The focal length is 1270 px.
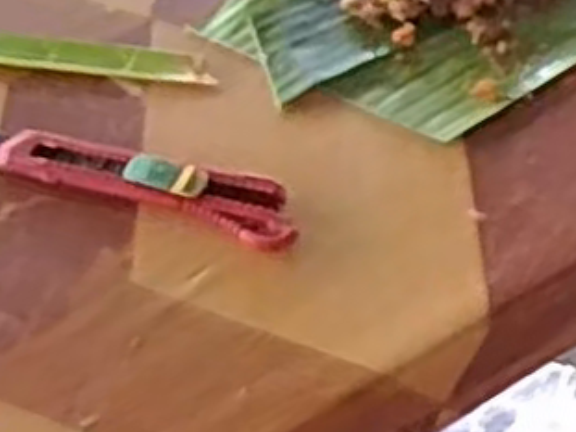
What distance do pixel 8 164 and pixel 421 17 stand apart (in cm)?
20.3

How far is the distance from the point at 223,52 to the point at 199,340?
0.17 meters

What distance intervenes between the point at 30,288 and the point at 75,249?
25mm

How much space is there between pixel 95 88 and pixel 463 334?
223mm

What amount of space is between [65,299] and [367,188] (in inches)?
5.26

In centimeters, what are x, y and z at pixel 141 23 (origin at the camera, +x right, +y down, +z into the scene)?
(-7.1, -9.4, 63.3)

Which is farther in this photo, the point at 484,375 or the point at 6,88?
the point at 6,88

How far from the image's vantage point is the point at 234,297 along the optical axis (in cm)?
51.6

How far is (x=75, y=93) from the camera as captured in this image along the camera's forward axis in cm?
60.6

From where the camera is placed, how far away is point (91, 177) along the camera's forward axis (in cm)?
56.3

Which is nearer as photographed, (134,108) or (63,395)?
(63,395)

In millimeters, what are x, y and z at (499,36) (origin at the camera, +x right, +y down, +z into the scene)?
(100, -85, 594)

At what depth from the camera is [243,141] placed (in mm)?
569

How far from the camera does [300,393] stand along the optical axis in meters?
0.48

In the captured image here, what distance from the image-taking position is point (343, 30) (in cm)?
60.6

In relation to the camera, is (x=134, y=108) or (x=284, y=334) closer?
(x=284, y=334)

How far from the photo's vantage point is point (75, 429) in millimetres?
485

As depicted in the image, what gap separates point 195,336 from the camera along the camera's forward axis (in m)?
0.51

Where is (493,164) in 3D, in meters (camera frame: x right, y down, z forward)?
(0.090, -0.023, 0.547)

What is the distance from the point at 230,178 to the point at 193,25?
0.12m

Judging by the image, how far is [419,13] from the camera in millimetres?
606
